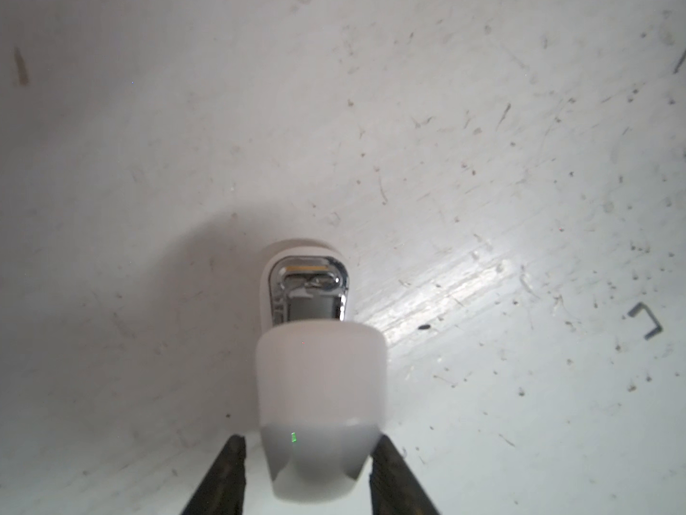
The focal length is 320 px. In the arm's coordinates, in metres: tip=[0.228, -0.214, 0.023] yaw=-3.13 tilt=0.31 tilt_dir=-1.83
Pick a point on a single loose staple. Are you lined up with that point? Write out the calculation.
Single loose staple: pixel (654, 333)
Going straight down, the gripper lands at: (299, 419)
Offset right in the picture: about 0.123 m
Offset up in the picture: about 0.026 m
Picture right, in the arm's axes = (cos(yaw), sin(yaw)) = (cos(-3.13), sin(-3.13)) = (-1.000, -0.012)
Picture up, in the arm's axes = (-sin(yaw), cos(yaw)) = (0.012, -1.000)
Move = offset right * picture right + offset up * picture up = 0.123 * (-1.000, -0.012) + 0.026 * (0.012, -1.000) = (-0.123, -0.027) m
Goal = tip + move = (0.228, -0.214) + (-0.123, -0.027) = (0.105, -0.241) m
Length of the move = sqrt((-0.123)^2 + (-0.027)^2) = 0.126 m
Lined up (within 0.02 m)? 0.126 >= 0.02, so no
